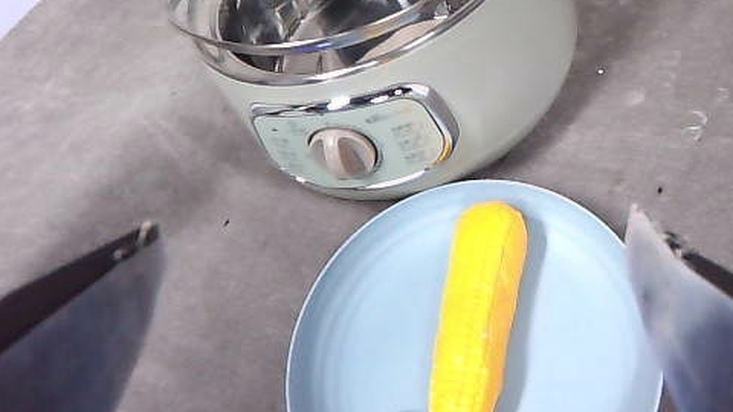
Relative to my fingertips, how far to the side is the plate at (359, 357)?
(A) 23 millimeters to the right
(B) 23 millimeters to the left
Answer: B
How far ahead along the tool axis is the plate at (359, 357) from the TCP?
(A) 80 millimeters
(B) 200 millimeters
(C) 317 millimeters
(D) 127 millimeters
Answer: B
